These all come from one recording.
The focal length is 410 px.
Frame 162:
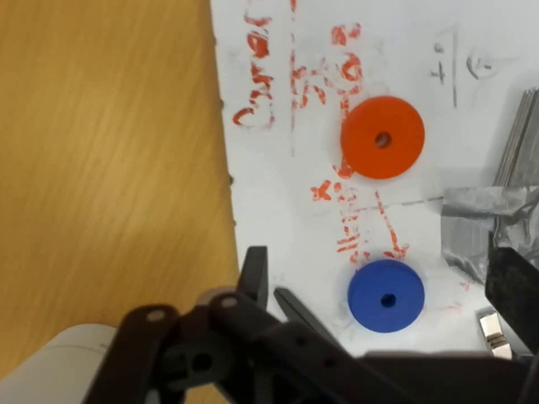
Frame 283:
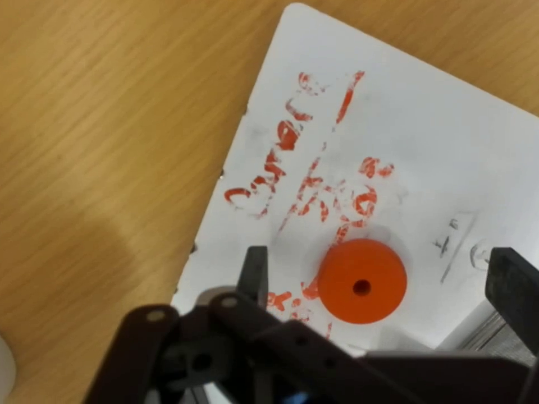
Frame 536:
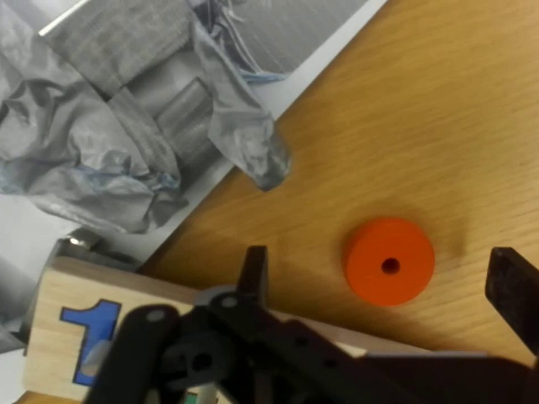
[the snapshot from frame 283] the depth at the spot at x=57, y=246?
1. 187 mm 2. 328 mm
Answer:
1.
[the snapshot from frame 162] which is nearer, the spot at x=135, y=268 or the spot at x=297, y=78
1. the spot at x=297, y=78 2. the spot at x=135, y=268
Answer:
1.
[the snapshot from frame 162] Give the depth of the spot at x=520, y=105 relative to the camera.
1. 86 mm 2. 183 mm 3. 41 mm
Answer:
2.
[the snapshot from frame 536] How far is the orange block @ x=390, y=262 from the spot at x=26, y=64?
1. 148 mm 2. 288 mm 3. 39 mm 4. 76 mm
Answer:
1.
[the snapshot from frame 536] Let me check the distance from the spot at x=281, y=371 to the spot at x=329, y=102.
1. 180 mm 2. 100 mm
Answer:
2.
